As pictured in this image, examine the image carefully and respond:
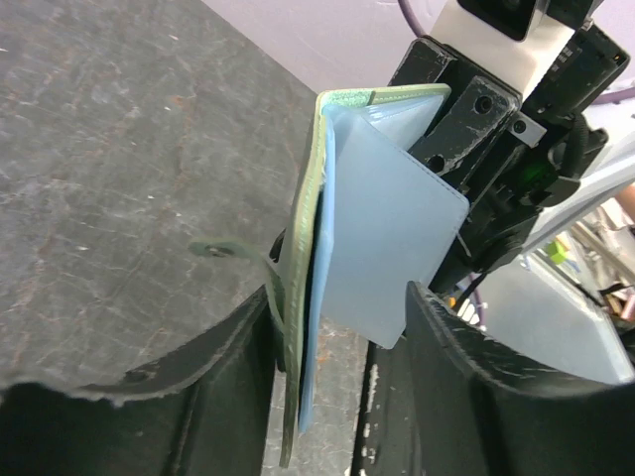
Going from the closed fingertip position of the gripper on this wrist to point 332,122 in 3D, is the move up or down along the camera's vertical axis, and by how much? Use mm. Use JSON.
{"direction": "up", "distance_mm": 55}

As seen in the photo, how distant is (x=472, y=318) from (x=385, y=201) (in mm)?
406

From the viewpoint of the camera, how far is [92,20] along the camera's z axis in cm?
43.3

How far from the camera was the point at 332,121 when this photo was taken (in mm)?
134

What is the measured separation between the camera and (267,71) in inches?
23.78

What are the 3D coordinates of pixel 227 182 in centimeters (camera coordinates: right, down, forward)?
(-8.2, -5.1, 40.1)

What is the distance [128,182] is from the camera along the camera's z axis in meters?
0.33

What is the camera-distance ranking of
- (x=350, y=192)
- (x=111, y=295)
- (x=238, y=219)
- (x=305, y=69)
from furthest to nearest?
(x=305, y=69) → (x=238, y=219) → (x=111, y=295) → (x=350, y=192)

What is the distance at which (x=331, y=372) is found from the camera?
334 mm

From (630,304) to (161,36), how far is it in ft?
11.36

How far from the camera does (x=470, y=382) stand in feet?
0.22

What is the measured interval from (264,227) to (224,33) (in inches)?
13.74

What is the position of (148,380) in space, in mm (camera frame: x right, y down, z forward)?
(-28, 24, 74)

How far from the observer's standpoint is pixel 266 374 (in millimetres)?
119

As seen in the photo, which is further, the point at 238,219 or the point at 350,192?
the point at 238,219

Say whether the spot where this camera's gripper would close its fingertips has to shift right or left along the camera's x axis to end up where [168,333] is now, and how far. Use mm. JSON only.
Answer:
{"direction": "left", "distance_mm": 102}

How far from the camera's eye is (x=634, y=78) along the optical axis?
0.34m

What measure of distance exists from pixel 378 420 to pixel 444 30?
0.27 meters

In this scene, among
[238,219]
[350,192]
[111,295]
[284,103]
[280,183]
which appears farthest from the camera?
[284,103]

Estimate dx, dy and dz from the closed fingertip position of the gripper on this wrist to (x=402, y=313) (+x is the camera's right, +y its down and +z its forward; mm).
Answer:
(25, 11, 19)

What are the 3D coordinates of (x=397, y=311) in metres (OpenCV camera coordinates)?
(0.032, 0.029, 0.168)

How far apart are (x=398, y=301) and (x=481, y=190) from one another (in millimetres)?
89

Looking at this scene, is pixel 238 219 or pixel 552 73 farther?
pixel 238 219

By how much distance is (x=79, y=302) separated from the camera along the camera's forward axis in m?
0.26

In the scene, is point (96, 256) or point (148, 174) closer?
point (96, 256)

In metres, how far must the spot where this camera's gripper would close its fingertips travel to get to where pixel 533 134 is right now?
0.12

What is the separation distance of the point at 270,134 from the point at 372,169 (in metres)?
0.38
